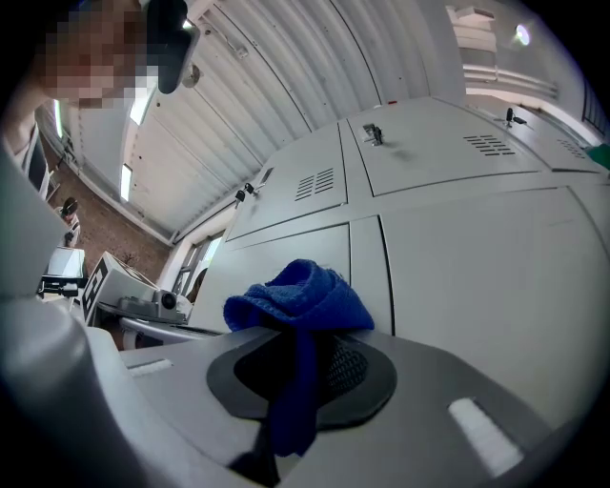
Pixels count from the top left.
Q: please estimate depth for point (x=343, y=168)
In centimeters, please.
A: 21.6cm.
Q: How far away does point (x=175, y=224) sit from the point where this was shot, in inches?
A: 104.2in.
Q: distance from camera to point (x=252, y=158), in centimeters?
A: 155.1cm.
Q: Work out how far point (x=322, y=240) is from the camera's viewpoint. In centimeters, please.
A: 15.7cm.
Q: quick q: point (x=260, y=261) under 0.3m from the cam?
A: Yes.
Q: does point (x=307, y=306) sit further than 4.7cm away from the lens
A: Yes.
